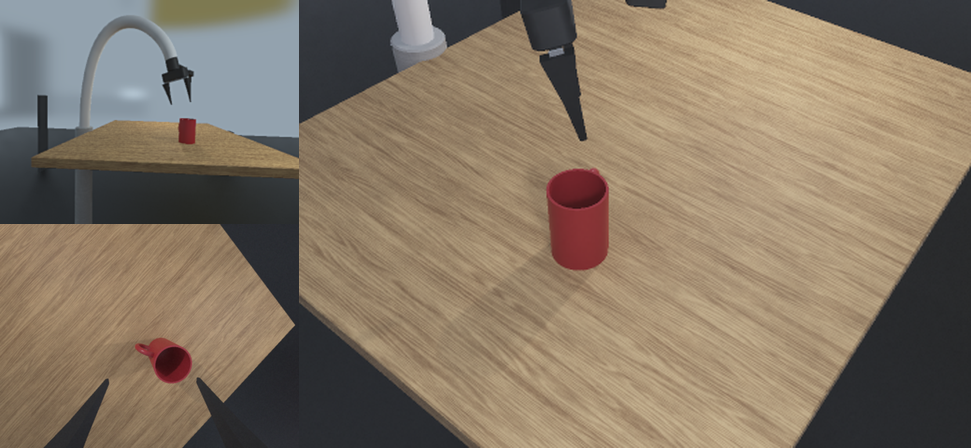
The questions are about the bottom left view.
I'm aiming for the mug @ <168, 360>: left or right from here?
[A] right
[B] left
[A] right
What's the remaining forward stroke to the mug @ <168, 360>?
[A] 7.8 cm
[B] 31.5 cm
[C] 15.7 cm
[C] 15.7 cm
